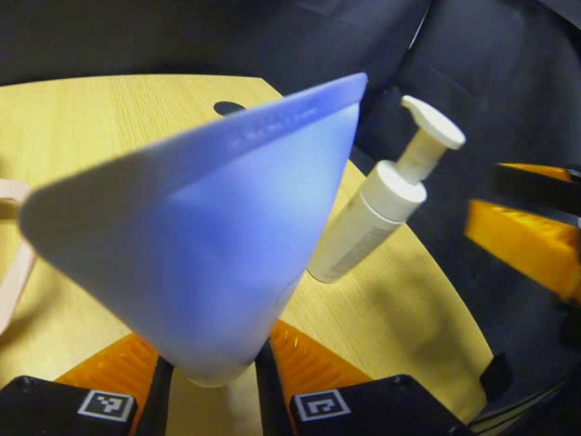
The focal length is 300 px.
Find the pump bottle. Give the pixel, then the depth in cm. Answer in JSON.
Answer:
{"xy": [381, 205], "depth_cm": 19.6}

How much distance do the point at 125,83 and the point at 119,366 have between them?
46.7cm

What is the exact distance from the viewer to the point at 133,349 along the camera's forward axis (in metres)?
0.098

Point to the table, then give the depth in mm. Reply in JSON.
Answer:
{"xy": [92, 125], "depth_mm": 284}

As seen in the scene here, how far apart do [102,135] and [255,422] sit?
0.360 metres

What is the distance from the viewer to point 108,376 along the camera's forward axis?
2.94 inches

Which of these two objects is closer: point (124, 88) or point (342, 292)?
point (342, 292)

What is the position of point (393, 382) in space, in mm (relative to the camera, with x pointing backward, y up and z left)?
(-76, -58, -36)

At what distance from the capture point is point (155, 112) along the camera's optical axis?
347mm

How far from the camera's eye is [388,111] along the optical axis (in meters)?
0.718

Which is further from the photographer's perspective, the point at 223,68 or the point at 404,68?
the point at 404,68

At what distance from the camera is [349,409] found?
0.065 m

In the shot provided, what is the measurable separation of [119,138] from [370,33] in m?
0.587

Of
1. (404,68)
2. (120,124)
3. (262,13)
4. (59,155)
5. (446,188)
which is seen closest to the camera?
(59,155)

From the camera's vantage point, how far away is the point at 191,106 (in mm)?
387

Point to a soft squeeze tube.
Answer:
(204,230)

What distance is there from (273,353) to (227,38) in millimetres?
554

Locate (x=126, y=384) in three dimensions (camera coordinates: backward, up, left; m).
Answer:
(-0.073, -0.065, 0.049)

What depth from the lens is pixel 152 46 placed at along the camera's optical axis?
380 mm

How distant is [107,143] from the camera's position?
0.275 meters
